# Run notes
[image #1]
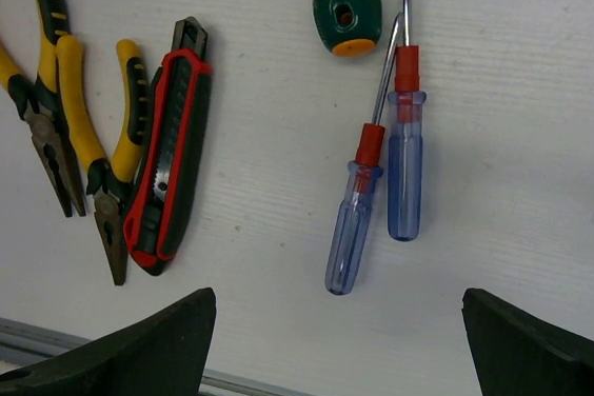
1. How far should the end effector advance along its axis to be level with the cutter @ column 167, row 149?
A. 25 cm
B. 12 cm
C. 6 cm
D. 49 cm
B
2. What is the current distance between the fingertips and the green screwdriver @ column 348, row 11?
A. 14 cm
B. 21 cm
A
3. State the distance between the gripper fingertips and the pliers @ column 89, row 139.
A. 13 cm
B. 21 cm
B
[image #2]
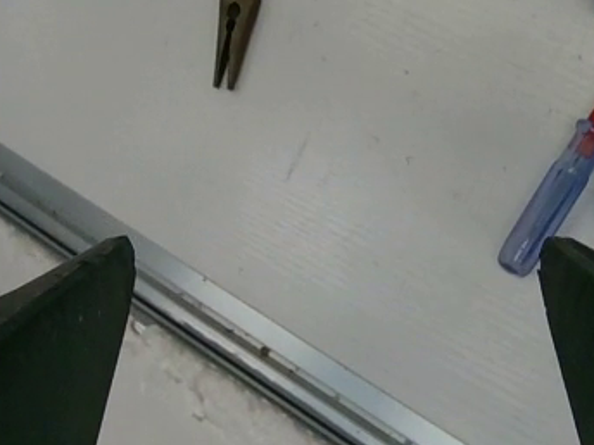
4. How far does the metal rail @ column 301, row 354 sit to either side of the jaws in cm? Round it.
Left: 2 cm
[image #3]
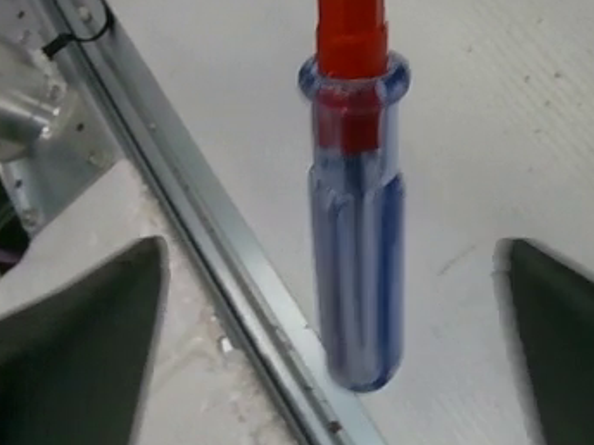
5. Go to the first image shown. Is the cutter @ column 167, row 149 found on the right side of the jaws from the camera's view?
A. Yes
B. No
B
